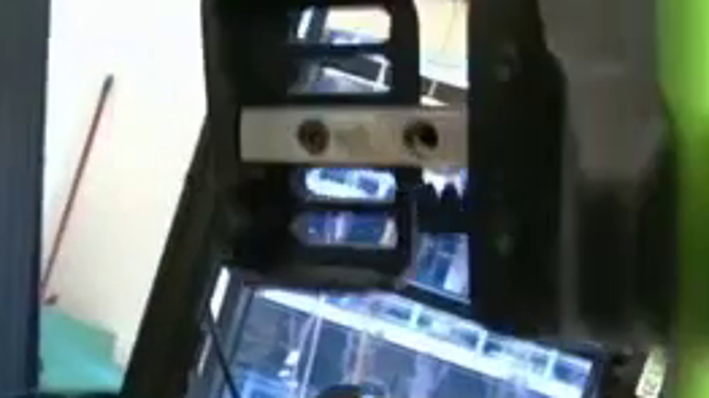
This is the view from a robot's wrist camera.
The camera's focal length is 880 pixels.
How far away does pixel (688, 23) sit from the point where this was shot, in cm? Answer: Approx. 8.1cm.
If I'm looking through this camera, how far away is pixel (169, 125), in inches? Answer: Approx. 148.0in.
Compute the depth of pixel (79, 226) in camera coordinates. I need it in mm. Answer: Approx. 3696mm.
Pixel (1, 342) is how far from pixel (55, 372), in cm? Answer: Approx. 36.2cm.
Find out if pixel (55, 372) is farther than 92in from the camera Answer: Yes.
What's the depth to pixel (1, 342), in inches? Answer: Approx. 130.7in.
